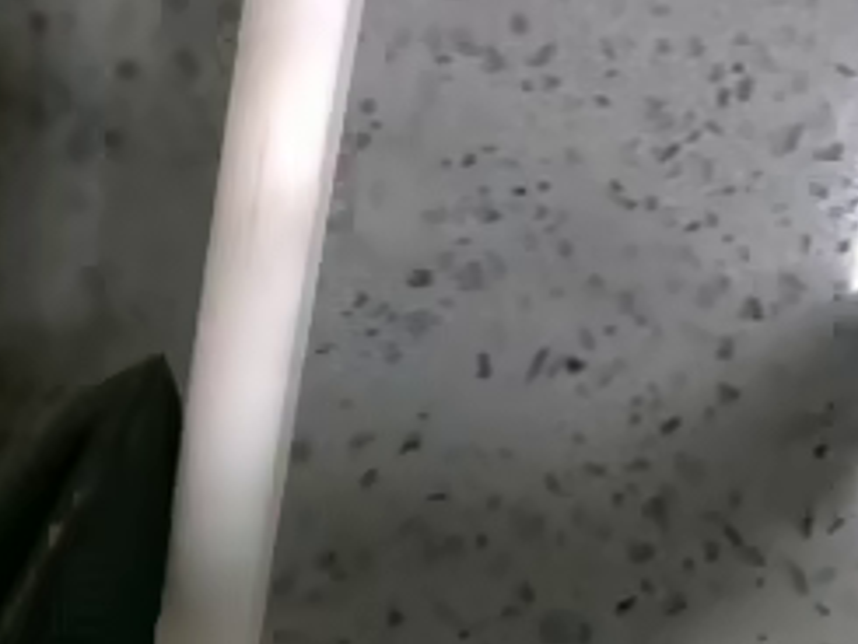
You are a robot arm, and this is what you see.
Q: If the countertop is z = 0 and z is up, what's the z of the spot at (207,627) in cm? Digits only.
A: 4.2
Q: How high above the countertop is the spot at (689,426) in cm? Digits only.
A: 0.0
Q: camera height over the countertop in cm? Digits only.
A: 14.6
